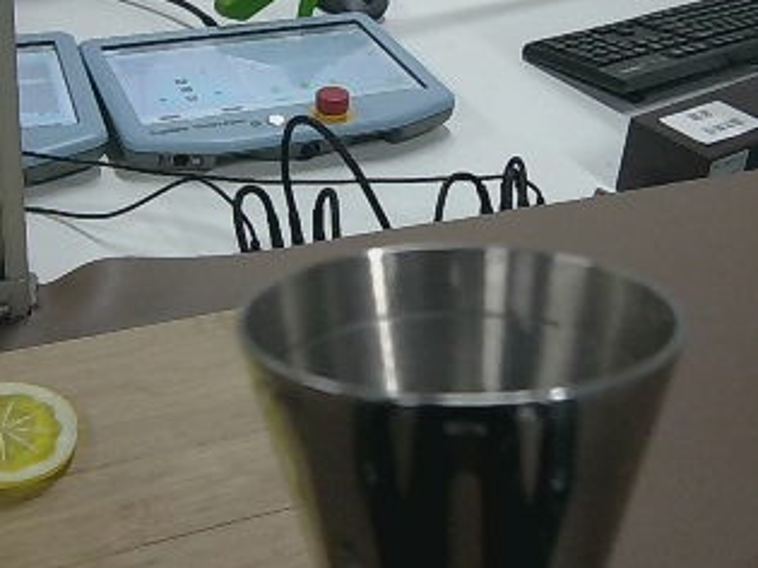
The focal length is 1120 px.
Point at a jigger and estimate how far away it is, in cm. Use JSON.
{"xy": [458, 400], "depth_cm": 9.2}
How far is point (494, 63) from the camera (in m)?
1.160
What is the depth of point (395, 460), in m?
0.094
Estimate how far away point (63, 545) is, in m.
0.414
